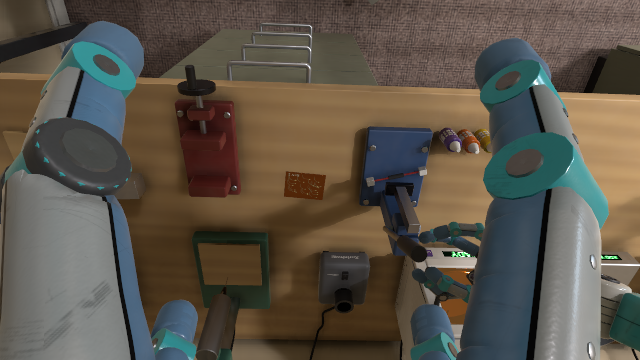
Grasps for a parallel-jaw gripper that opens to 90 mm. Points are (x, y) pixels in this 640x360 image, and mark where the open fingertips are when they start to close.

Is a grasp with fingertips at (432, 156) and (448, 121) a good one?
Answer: No

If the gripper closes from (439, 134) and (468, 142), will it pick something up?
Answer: No

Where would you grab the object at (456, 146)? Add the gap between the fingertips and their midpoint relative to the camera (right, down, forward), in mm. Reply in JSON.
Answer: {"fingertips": [[447, 159], [456, 124]], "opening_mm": 69, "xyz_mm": [235, -67, 650]}

